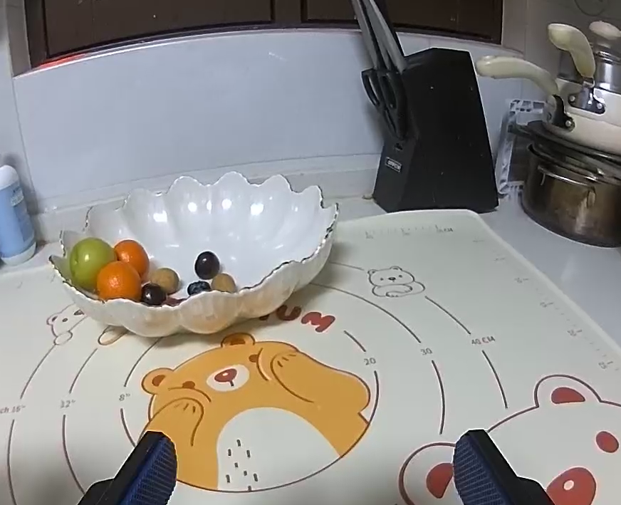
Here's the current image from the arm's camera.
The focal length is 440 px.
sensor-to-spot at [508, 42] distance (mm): 666
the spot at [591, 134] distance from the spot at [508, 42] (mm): 282
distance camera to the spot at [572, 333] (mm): 360
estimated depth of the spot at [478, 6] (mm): 646
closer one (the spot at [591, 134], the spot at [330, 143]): spot at [591, 134]
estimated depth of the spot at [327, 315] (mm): 392
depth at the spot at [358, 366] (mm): 331
